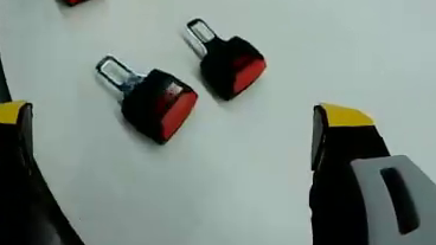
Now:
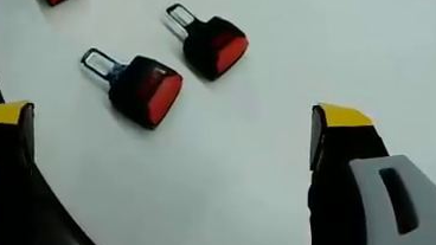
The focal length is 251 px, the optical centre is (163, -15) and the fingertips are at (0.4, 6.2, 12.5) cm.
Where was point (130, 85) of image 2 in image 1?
[146, 99]
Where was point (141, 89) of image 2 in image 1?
[156, 104]
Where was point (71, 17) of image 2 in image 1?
[89, 20]
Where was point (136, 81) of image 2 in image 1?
[151, 95]
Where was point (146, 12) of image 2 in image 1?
[165, 24]
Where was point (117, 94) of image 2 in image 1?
[131, 106]
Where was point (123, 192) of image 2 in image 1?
[128, 203]
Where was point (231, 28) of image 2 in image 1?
[251, 50]
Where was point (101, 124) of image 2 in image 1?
[110, 135]
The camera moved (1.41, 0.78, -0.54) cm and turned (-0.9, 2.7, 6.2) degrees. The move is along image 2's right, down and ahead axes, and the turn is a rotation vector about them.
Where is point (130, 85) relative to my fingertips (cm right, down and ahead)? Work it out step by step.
Match in image 1: (146, 99)
Lens distortion: too large to triangulate
Depth by eye ≈ 19.0 cm
Right of the camera ≈ -2.6 cm
Down from the camera ≈ 8.1 cm
From the fingertips = (right, down, depth) - fingertips = (-2.6, 8.1, 19.0) - (0.4, 6.2, 12.5) = (-3.0, 1.9, 6.5) cm
Would the fingertips close on that exact spot? no
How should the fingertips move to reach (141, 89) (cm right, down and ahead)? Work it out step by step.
Match in image 1: (156, 104)
Lens distortion: too large to triangulate
Depth by eye ≈ 18.7 cm
Right of the camera ≈ -1.7 cm
Down from the camera ≈ 8.3 cm
From the fingertips = (right, down, depth) - fingertips = (-1.7, 8.3, 18.7) - (0.4, 6.2, 12.5) = (-2.1, 2.1, 6.2) cm
Would the fingertips close on that exact spot? no
